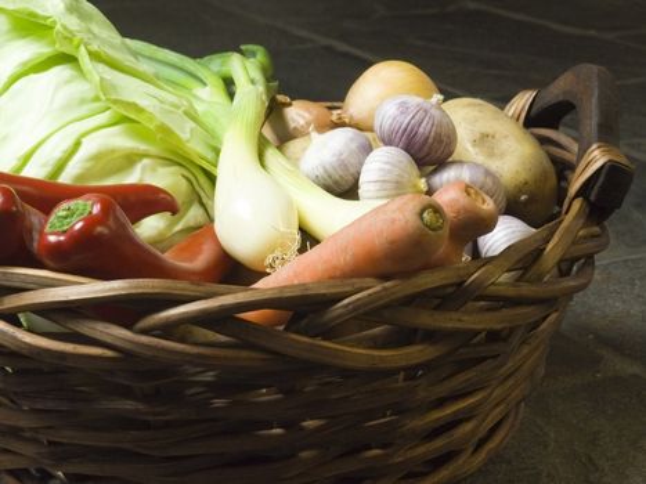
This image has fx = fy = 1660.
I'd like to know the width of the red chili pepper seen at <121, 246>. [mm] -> about 40 millimeters
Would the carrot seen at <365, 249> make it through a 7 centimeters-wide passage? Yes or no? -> yes
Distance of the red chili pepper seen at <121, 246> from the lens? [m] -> about 0.985 meters
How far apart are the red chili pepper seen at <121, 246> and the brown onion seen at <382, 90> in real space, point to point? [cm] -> about 36.1 centimeters
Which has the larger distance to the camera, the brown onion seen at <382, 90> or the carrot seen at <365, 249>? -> the brown onion
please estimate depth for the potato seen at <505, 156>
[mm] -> about 1205 millimeters
